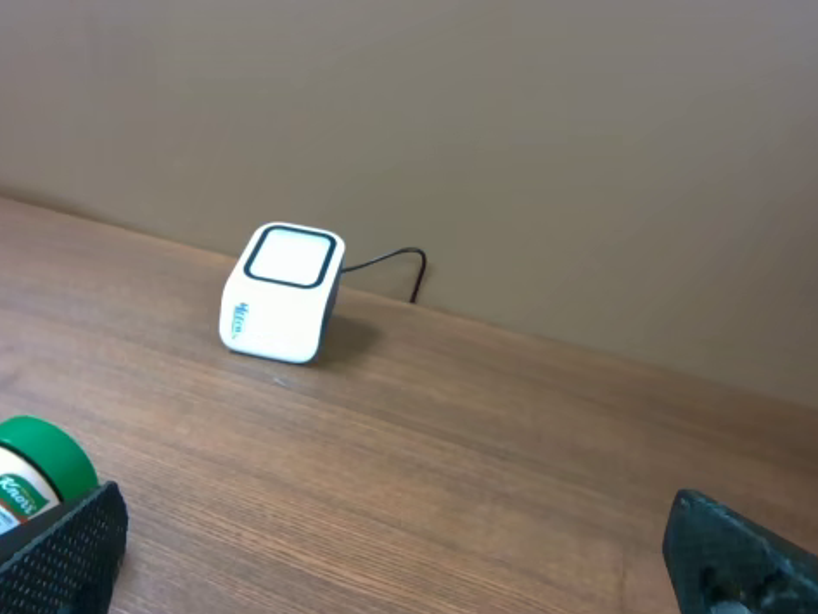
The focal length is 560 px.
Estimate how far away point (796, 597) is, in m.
0.065
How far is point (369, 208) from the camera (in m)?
0.633
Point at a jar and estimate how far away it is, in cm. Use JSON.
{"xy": [18, 473], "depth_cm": 25.6}
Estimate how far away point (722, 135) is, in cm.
51.2
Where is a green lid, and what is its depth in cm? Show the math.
Location: (26, 434)
Opposite edges: (33, 466), (59, 429)
Size in pixels = sqrt((59 - 33)^2 + (466 - 429)^2) = 45 px
True size: about 2.1 cm
Distance = focal length * true size / size in pixels = 560 * 2.1 / 45 = 26.1 cm
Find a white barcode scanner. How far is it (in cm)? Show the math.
Location: (284, 279)
Opposite edges: (227, 280), (332, 301)
Size in pixels = sqrt((332 - 227)^2 + (301 - 280)^2) = 107 px
True size: about 9.4 cm
Distance = focal length * true size / size in pixels = 560 * 9.4 / 107 = 49.2 cm
